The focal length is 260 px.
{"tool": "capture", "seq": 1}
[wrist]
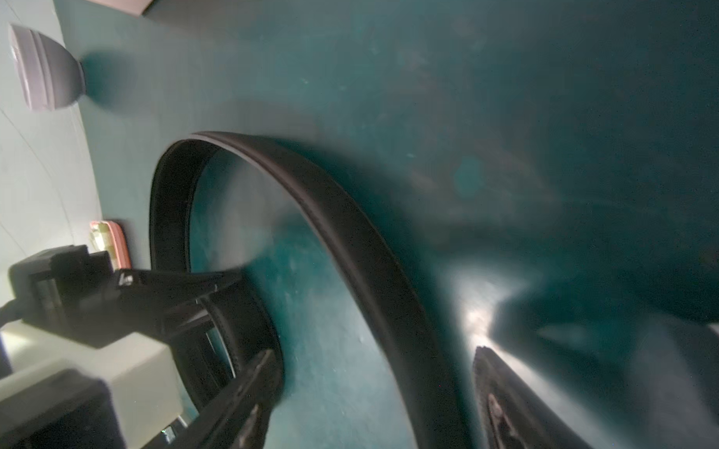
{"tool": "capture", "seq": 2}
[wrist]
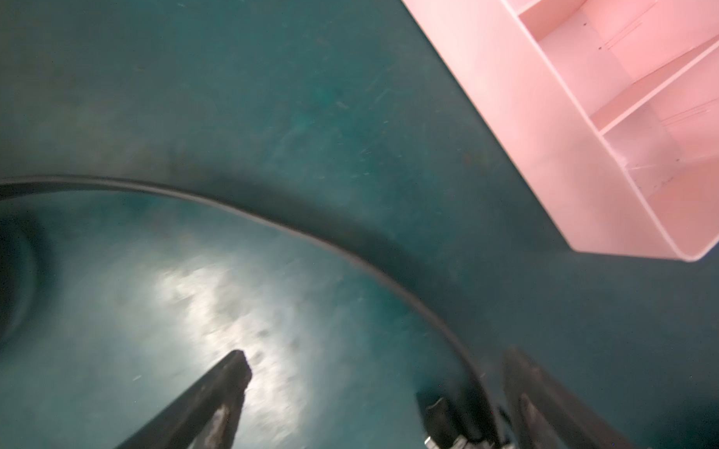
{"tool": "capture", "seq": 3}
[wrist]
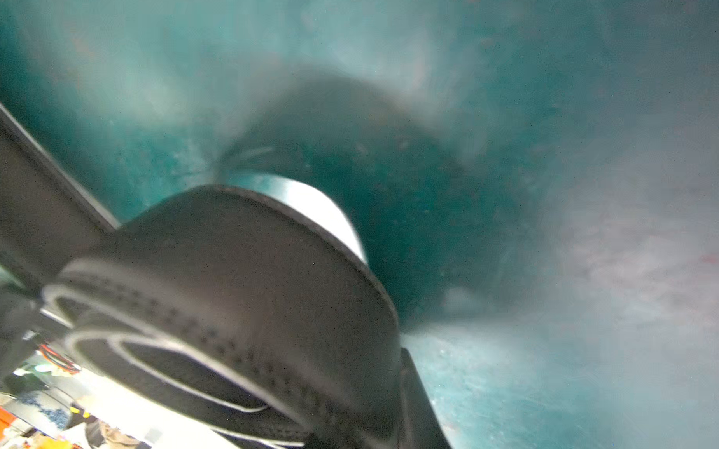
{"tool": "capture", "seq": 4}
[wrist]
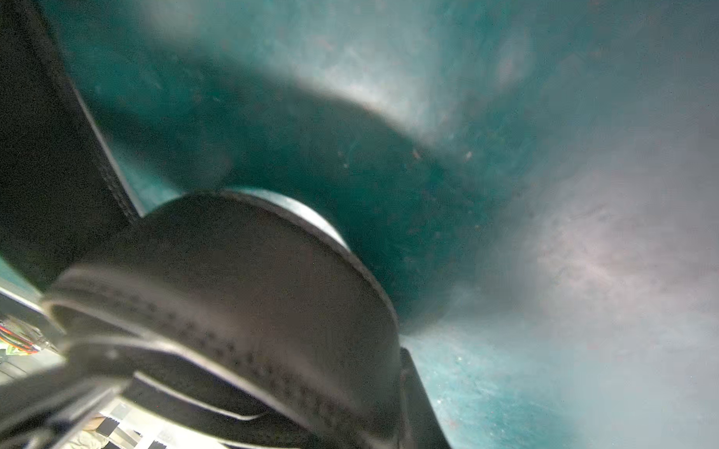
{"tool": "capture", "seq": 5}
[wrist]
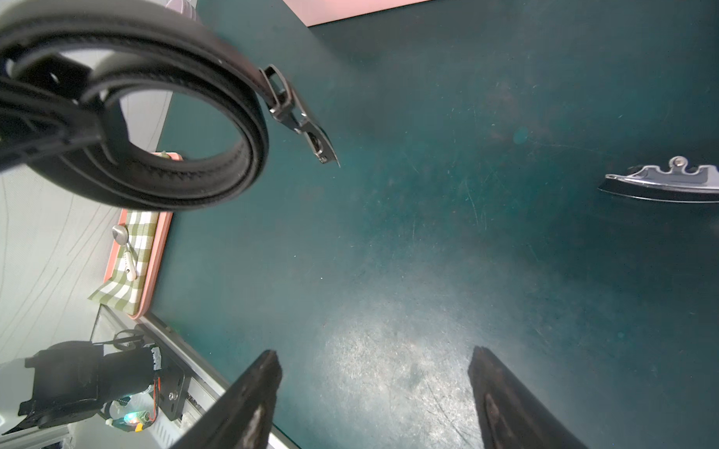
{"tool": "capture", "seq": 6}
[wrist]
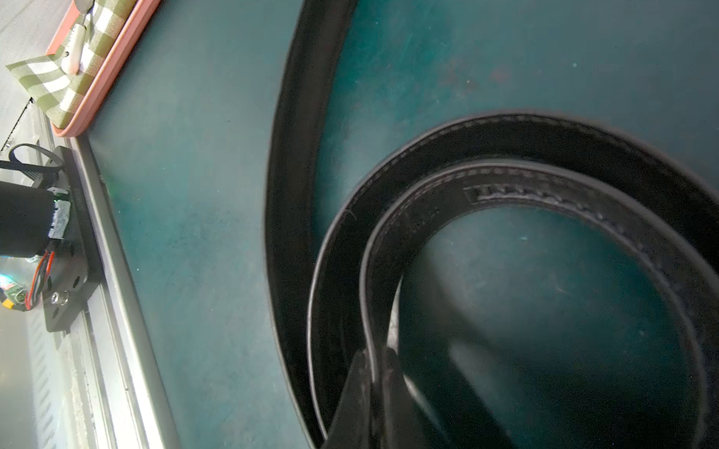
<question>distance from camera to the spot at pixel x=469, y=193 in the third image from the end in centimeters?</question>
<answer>Around 6.5 centimetres.</answer>
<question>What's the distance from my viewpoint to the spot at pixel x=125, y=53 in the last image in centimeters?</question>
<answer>The spot at pixel x=125, y=53 in the last image sits about 29.9 centimetres away.</answer>
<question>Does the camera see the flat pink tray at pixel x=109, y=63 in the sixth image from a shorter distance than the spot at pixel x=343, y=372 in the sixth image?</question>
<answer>No</answer>
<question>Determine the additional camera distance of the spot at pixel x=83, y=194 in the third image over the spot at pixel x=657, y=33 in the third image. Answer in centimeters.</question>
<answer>The gap is 9.5 centimetres.</answer>
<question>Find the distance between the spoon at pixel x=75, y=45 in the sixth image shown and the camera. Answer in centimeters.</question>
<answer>Roughly 31.2 centimetres from the viewpoint.</answer>
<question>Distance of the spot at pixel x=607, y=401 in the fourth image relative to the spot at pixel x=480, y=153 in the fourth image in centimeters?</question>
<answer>My estimate is 9.9 centimetres.</answer>
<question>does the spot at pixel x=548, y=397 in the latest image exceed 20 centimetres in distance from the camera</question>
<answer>No</answer>
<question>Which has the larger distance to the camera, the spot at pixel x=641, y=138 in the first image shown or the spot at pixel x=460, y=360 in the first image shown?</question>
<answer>The farther one is the spot at pixel x=460, y=360 in the first image shown.</answer>
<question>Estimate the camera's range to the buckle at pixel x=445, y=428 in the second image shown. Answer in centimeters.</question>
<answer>17.9 centimetres, roughly.</answer>
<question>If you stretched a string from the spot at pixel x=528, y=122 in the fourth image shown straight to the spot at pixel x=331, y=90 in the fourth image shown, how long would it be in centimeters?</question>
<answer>approx 4.4 centimetres</answer>
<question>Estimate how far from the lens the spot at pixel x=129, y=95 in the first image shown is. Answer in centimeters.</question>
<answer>Around 33.1 centimetres.</answer>
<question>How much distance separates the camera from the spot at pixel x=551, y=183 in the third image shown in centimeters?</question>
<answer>About 6.0 centimetres.</answer>
